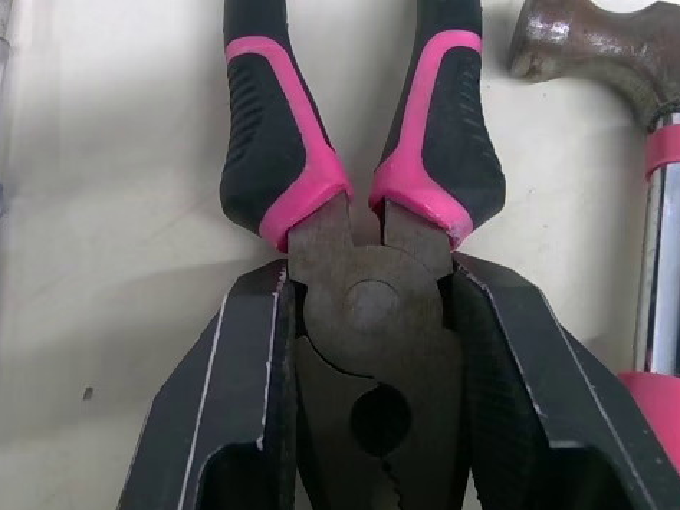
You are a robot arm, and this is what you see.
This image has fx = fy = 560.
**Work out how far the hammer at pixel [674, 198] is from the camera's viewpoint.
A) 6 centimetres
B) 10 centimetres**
B

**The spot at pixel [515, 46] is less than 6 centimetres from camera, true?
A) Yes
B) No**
B

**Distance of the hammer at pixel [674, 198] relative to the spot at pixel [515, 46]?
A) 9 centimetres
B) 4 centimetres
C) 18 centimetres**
B

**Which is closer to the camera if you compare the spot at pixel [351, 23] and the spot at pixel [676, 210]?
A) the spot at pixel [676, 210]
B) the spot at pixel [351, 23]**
A

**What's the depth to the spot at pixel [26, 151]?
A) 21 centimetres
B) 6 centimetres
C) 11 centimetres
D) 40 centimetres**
C

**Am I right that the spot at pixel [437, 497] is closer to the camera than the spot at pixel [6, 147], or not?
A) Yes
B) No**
A

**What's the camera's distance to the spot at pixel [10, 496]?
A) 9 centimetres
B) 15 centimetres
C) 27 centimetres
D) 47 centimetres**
A

